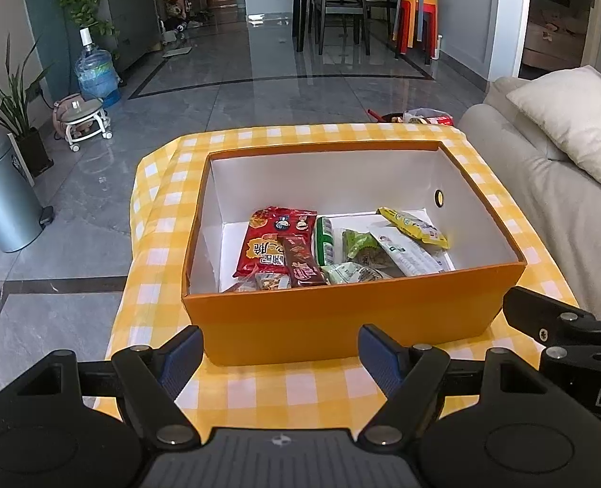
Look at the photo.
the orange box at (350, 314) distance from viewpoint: 280 mm
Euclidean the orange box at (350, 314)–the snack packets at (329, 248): 143 mm
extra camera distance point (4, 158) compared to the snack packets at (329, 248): 445 mm
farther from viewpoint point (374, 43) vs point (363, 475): point (374, 43)
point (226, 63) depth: 2447 mm
